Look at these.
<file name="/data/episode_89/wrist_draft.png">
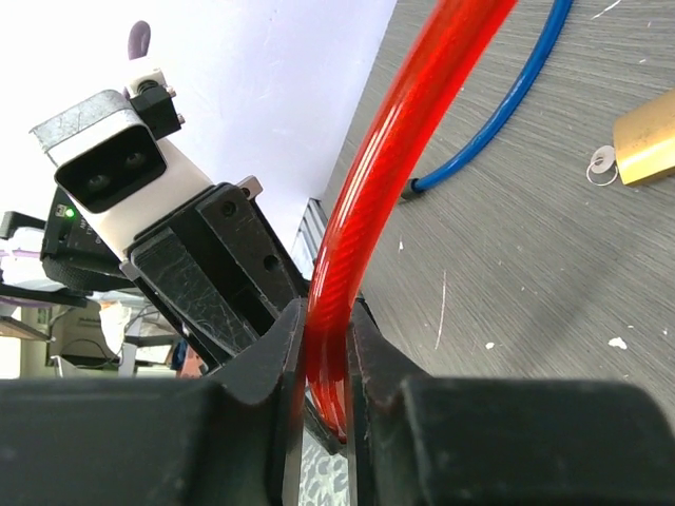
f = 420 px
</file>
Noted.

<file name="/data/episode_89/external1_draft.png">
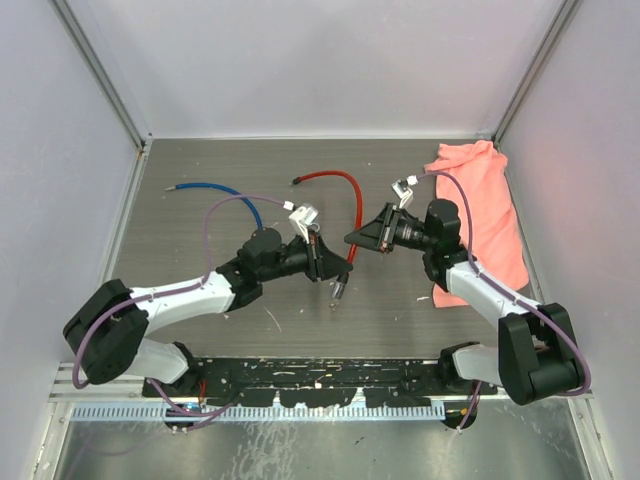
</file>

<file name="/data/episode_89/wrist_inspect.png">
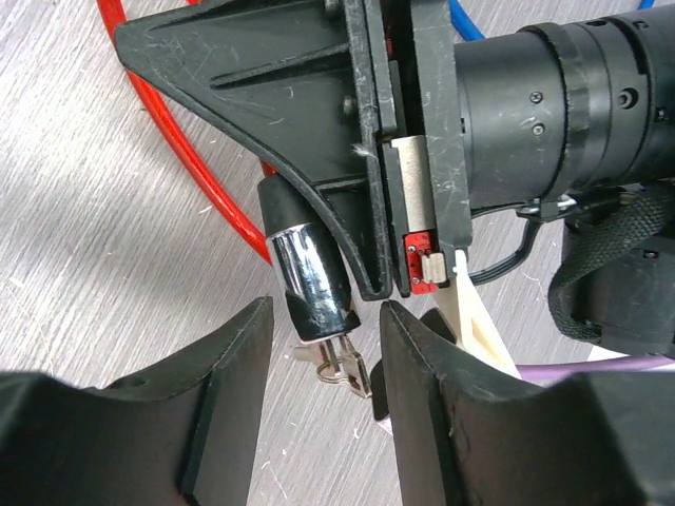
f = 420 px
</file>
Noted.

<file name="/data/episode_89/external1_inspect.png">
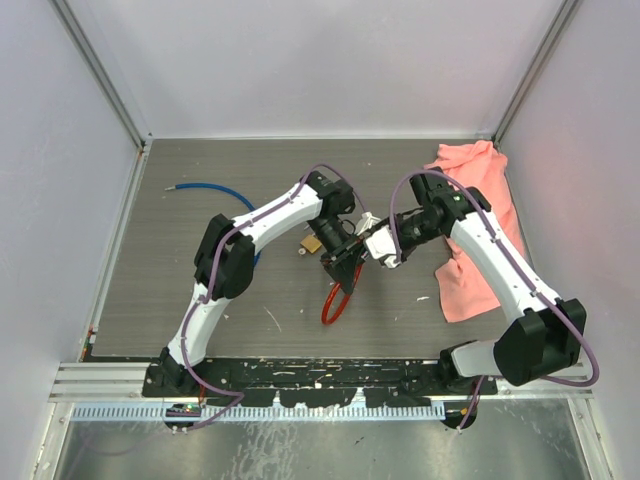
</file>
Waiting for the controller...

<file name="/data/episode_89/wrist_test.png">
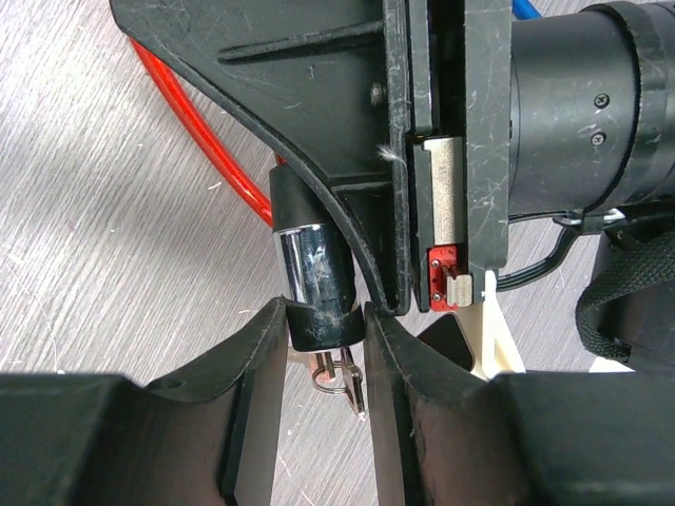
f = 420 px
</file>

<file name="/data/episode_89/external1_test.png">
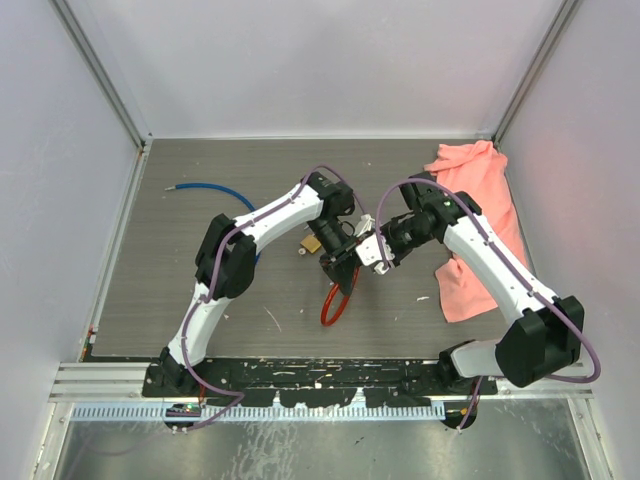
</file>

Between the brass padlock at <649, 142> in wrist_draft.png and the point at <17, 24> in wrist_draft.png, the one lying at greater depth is the point at <17, 24> in wrist_draft.png.
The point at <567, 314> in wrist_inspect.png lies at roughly 17.1 cm from the camera.
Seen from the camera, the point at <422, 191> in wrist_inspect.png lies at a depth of 12.4 cm.
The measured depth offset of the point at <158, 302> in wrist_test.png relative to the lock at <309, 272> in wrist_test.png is 15.5 cm.
